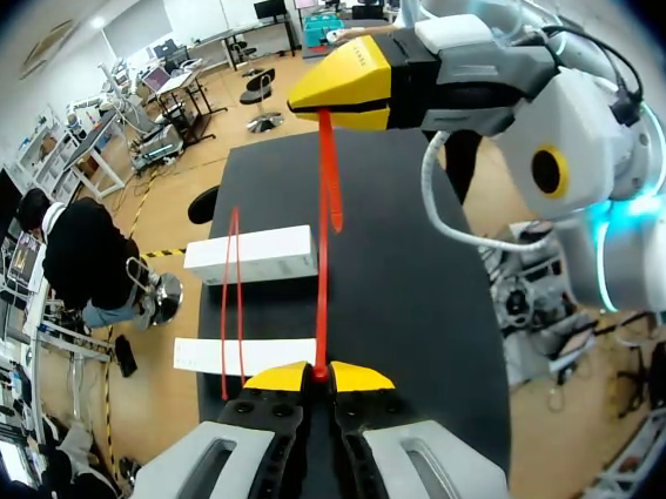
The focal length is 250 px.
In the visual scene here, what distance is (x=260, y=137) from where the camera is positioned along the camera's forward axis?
210.9cm

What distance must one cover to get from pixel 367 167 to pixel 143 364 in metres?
1.775

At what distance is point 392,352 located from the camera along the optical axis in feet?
1.495

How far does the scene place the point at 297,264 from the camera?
49.1cm

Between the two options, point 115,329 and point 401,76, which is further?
point 115,329

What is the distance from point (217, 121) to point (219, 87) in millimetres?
1256

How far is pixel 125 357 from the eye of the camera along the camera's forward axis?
117.1 centimetres

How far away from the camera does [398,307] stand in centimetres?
50.0

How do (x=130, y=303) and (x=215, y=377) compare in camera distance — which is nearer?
(x=215, y=377)

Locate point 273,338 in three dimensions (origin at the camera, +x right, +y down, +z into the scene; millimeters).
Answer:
(-125, 187, 488)

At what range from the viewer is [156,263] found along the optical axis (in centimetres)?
155.2

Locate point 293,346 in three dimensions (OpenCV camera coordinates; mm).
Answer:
(-63, 156, 374)

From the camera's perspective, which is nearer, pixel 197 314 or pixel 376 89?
pixel 376 89

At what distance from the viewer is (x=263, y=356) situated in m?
0.369

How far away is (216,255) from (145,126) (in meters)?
2.651

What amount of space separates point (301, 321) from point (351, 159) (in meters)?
0.491

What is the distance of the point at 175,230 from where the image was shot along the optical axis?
1.682 meters
